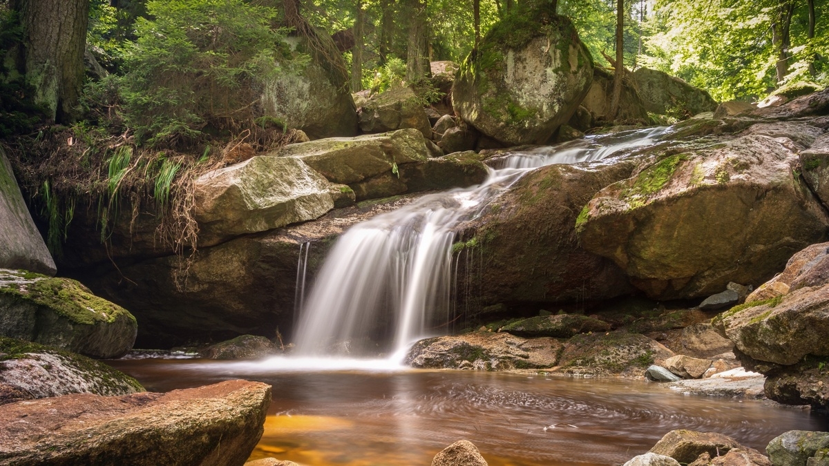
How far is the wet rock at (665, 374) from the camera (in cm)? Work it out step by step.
Opposite edges: (645, 372), (680, 378)
True span ≈ 39.0 cm
Apparent span = √((680 − 645)² + (378 − 372)²) = 36 px
Focal length ≈ 540 px
Depth = focal length × true span ÷ apparent span = 540 × 39.0 ÷ 36 = 585.0 cm
